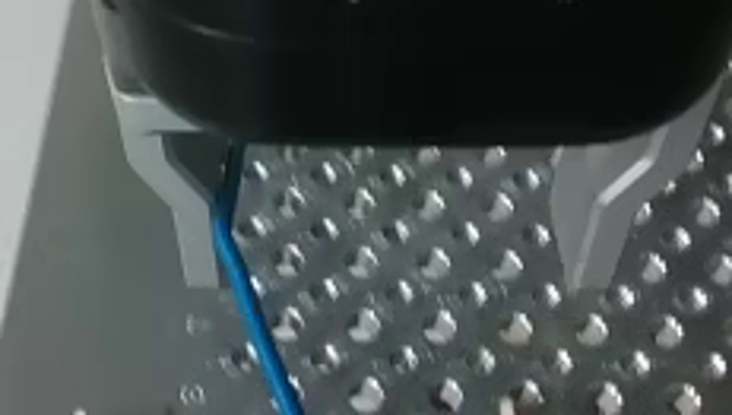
Input: The point at (407, 289) is how far from the camera? Answer in a sentence.
Output: Judging by eye, the point at (407, 289) is 0.259 metres from the camera.
Input: Depth estimate for the point at (93, 80), please. Answer in a sentence.
Output: From where the picture was taken, the point at (93, 80) is about 0.294 metres away.
Input: From where this photo was taken, how far away is the point at (467, 213)? Answer in a sentence.
Output: The point at (467, 213) is at a depth of 0.276 metres.
Input: Tell me how far into the scene the point at (391, 191) sits, measured from the camera. Answer in a sentence.
Output: In this image, the depth of the point at (391, 191) is roughly 0.278 metres.
Input: What's the depth to the point at (150, 369)? Answer in a sentence.
Output: The range from the camera to the point at (150, 369) is 0.238 metres.
Input: How distant is the point at (93, 80) from the point at (125, 185)? Answer in a sentence.
Output: Between the point at (125, 185) and the point at (93, 80), the distance is 0.043 metres.
